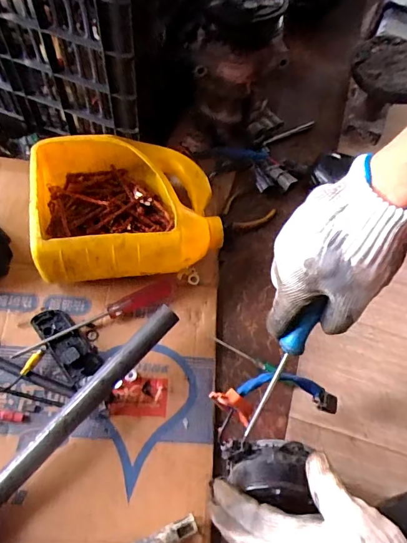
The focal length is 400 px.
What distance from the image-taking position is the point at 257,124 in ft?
2.091

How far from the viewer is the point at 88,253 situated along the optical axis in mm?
440

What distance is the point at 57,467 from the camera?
421 mm

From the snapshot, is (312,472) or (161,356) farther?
(161,356)

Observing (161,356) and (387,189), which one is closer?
(387,189)

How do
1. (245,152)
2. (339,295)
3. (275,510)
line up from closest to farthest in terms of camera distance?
(339,295) < (275,510) < (245,152)

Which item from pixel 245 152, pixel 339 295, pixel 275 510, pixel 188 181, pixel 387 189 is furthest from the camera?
pixel 245 152

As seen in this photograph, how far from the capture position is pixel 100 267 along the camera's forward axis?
45.9 cm

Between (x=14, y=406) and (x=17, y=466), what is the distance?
0.079m

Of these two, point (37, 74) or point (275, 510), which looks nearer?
point (275, 510)

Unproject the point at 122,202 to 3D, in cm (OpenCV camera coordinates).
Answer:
(-10.9, -9.2, 53.4)

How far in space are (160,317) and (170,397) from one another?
0.319ft

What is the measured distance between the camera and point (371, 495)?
0.438 meters

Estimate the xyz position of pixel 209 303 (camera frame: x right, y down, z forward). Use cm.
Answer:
(0.8, 4.1, 51.8)

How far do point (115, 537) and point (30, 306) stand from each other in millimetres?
269

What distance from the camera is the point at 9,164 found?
57.4 centimetres

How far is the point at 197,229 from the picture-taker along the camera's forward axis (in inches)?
18.61

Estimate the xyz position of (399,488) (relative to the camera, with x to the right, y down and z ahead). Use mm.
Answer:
(219, 242, 447)

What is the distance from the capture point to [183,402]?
0.462 metres

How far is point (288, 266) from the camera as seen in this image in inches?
11.69

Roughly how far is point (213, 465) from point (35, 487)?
0.604ft

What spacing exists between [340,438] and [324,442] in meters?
0.020

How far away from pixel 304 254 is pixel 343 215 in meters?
0.038
